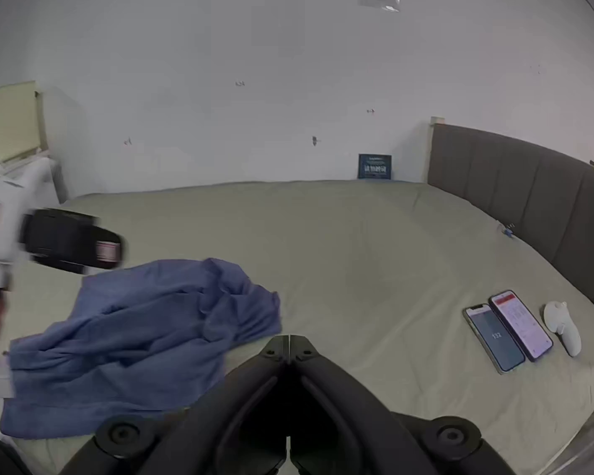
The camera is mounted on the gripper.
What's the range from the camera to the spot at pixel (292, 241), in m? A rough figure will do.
0.58 m, roughly.
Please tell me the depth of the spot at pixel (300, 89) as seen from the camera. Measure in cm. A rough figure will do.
Close to 95 cm.
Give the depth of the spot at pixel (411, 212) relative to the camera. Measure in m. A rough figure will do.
Looks like 0.71 m.
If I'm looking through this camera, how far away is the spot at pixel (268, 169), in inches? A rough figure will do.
Close to 44 in.
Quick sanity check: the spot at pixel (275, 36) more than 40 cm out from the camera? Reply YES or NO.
YES.
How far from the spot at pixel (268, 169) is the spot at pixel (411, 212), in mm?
Estimated: 697 mm.
